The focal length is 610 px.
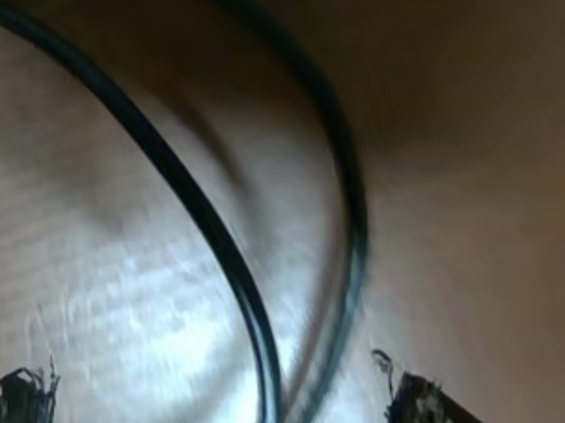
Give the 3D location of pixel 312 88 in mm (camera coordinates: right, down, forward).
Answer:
(6, -25, 127)

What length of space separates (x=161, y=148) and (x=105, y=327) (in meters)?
0.05

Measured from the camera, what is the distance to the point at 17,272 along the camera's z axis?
13.2cm

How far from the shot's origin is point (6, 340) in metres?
0.14

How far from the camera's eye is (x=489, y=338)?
0.493 ft

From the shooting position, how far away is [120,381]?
0.14m

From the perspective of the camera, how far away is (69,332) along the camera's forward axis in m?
0.14

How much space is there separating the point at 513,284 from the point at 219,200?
0.07 m

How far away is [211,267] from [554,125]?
0.08m

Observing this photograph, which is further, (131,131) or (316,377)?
(316,377)

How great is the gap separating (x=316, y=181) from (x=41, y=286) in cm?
6.7

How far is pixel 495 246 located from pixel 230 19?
7.7 cm

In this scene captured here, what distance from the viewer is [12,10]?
115mm

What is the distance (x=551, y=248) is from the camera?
14.4 centimetres

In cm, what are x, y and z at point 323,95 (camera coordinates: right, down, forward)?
(0.8, -2.4, 12.7)

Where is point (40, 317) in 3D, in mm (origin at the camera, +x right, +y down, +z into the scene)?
(-57, 25, 136)

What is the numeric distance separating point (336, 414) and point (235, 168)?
68 mm

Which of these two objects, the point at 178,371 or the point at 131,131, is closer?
the point at 131,131

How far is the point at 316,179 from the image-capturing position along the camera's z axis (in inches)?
5.24

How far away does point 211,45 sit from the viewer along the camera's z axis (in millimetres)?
122

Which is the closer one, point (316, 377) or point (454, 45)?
point (454, 45)
